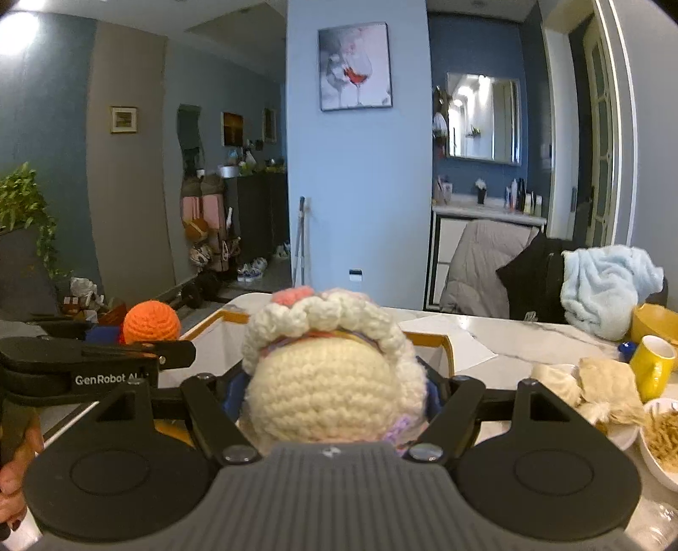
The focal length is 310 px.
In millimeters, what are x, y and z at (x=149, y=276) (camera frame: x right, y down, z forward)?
(-1491, -133, 2285)

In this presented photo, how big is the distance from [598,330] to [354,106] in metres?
1.714

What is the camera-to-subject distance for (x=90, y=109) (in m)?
1.434

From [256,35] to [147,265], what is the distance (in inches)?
98.30

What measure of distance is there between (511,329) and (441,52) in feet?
7.574

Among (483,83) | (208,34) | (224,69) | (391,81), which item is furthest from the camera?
(224,69)

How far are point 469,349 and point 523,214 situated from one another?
1832mm

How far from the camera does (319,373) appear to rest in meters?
0.092

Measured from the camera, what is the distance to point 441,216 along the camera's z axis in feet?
6.085

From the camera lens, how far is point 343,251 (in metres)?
2.082

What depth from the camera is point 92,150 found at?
1.564 meters

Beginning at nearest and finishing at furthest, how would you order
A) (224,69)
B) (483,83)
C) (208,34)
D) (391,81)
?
1. (391,81)
2. (483,83)
3. (208,34)
4. (224,69)

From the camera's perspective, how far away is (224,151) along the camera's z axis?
2.981m

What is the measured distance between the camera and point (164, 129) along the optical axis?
2.175 meters

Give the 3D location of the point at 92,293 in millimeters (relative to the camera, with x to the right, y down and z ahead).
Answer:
(-1523, 5, 1601)

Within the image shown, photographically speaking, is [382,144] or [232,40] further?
[232,40]

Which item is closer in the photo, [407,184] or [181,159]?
[407,184]

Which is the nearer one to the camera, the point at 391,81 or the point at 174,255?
the point at 391,81

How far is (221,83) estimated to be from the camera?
8.666 feet

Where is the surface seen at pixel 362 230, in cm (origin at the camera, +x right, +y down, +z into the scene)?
(17.7, -39.1, 199.4)

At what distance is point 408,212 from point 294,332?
74.86 inches

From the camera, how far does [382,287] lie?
83.00 inches

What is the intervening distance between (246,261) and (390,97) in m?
2.144
